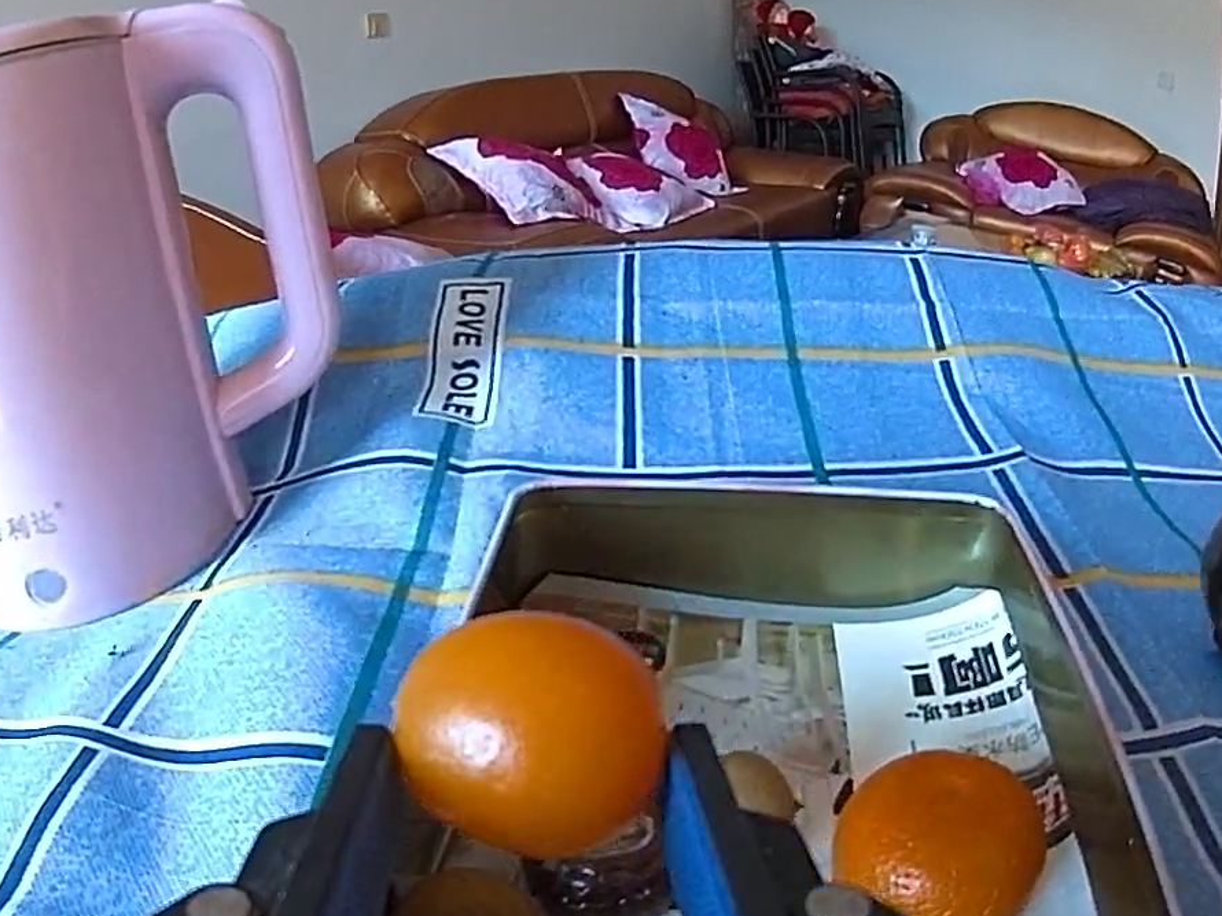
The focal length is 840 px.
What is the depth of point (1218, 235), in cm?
273.0
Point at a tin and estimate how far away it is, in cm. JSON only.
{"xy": [773, 515], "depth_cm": 24.0}
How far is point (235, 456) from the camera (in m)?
0.334
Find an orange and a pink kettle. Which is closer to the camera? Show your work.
Orange: at (529, 735), depth ≈ 10.5 cm
Pink kettle: at (70, 339), depth ≈ 25.0 cm
Compare the depths: 10.5 < 25.0
Answer: orange
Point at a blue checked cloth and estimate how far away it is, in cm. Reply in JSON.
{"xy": [689, 365], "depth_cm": 37.5}
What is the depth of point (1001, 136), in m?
2.956
